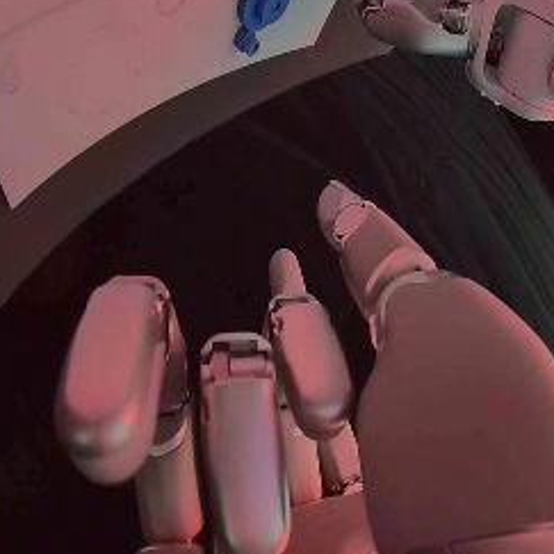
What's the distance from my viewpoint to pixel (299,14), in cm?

32.6

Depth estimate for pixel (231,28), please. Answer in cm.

26.9

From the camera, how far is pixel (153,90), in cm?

25.3

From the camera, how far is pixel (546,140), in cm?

187.7

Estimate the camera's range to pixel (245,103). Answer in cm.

41.5

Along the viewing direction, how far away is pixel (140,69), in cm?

22.4

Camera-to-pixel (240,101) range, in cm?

40.4

